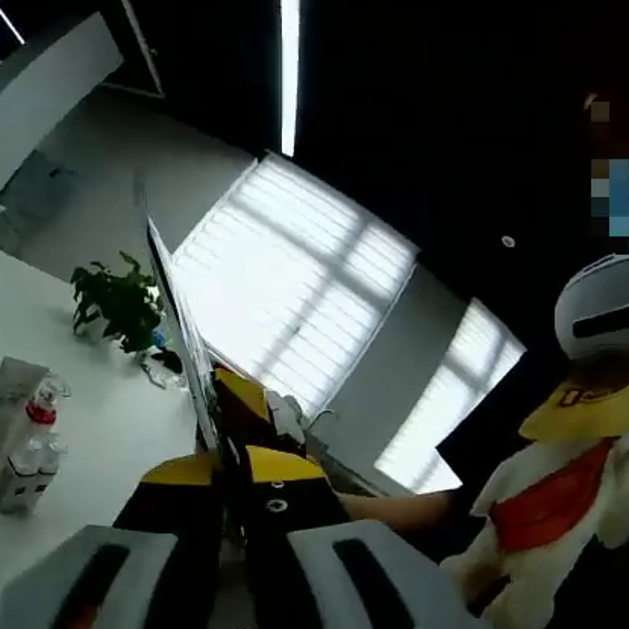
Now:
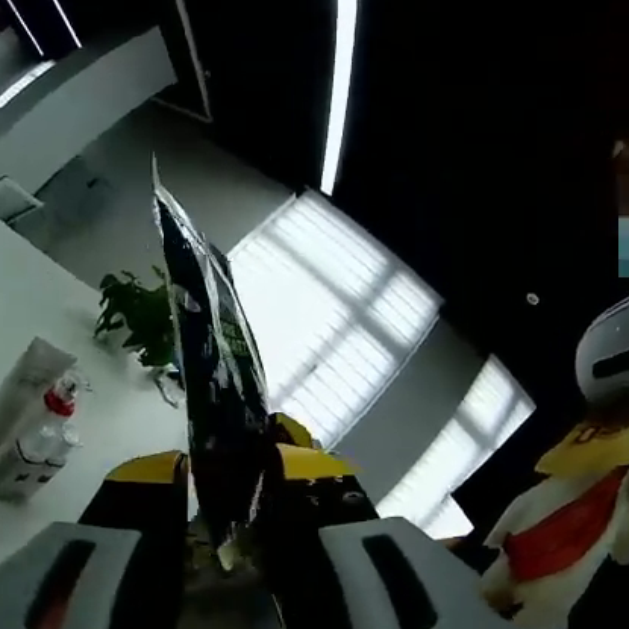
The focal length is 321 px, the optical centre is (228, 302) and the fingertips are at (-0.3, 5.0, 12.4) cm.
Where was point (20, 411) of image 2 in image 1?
[6, 428]
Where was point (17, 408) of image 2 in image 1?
[2, 426]
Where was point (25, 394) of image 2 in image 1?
[6, 411]
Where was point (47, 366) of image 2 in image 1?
[21, 380]
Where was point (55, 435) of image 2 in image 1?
[41, 446]
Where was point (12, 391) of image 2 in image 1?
out of view
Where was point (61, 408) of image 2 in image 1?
[44, 417]
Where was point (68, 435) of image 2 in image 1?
[54, 444]
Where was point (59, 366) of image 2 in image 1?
[33, 378]
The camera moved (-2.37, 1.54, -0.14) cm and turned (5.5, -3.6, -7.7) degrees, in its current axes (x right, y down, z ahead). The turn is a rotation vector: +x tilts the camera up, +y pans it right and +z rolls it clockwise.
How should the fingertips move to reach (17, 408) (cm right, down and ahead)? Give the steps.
Match in image 1: (2, 426)
Lens distortion: too large to triangulate
Depth by eye ≈ 26.3 cm
Right of the camera ≈ -21.6 cm
Down from the camera ≈ 10.9 cm
Offset = (right, down, depth) − fingertips = (-21.6, 10.9, 26.3) − (-0.3, 5.0, 12.4) = (-21.3, 5.9, 13.9) cm
Between the fingers? no
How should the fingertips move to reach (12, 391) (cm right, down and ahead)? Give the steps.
Match in image 1: out of view, so can't triangulate
Depth by eye ≈ 25.1 cm
Right of the camera ≈ -20.9 cm
Down from the camera ≈ 8.7 cm
Offset = (right, down, depth) − fingertips = (-20.9, 8.7, 25.1) − (-0.3, 5.0, 12.4) = (-20.6, 3.7, 12.7) cm
Between the fingers? no
